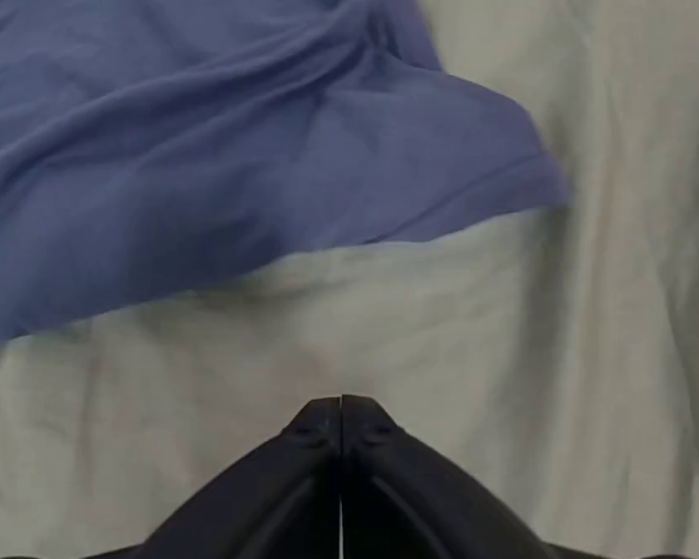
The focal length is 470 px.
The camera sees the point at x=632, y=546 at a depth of 0.123 m.
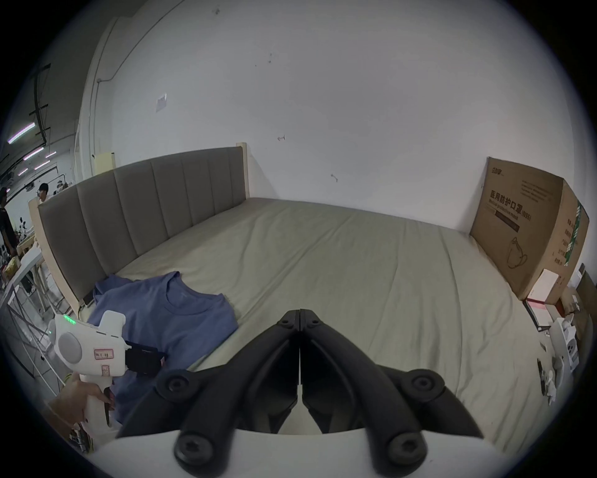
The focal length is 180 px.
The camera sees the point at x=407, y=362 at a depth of 0.234 m.
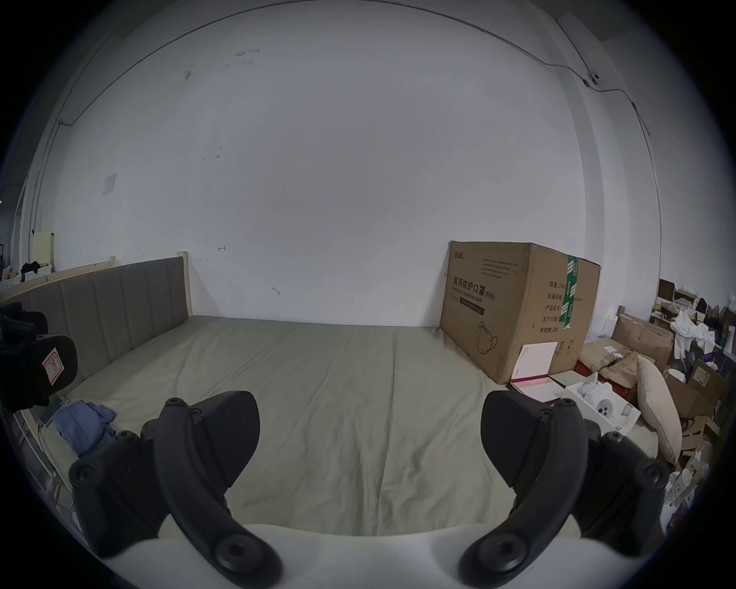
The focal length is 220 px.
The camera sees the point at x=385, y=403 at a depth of 0.556 m.
